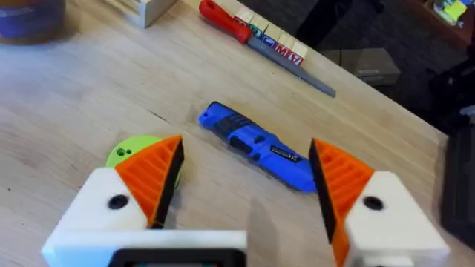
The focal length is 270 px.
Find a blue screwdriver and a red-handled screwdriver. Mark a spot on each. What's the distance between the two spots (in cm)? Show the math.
Blue screwdriver: at (255, 144), depth ~ 38.4 cm
Red-handled screwdriver: at (231, 21), depth ~ 49.0 cm
Difference in the image plane ~ 22.0 cm
Depth difference = 49.0 - 38.4 = 10.6 cm
Distance = sqrt(difference in the image plane**2 + depth difference**2) = sqrt(22.0**2 + 10.6**2) = 24.4 cm
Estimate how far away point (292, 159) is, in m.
0.386
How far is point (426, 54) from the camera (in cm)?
251.4
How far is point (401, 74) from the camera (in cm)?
223.7
